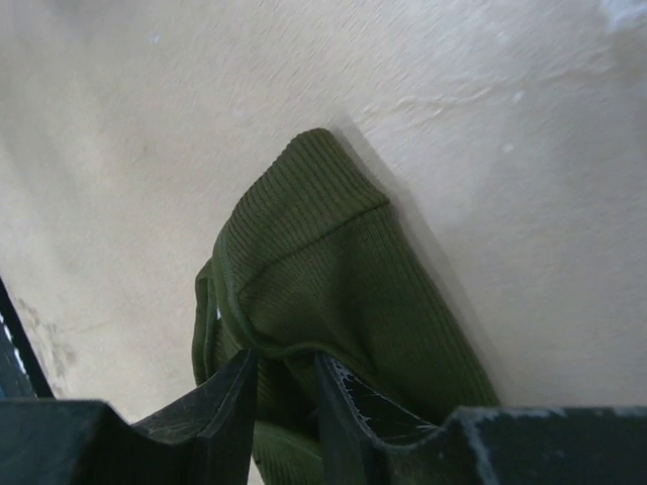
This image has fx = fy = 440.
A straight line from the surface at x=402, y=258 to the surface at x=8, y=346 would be 32.7 centimeters long.
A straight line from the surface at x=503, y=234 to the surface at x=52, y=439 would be 10.9 centimeters long.
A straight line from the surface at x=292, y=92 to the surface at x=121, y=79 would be 9.3 centimeters long.
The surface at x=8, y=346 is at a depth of 31.1 centimeters.
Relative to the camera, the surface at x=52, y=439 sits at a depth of 3.0 centimeters.
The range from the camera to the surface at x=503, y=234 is 11.6 centimeters.
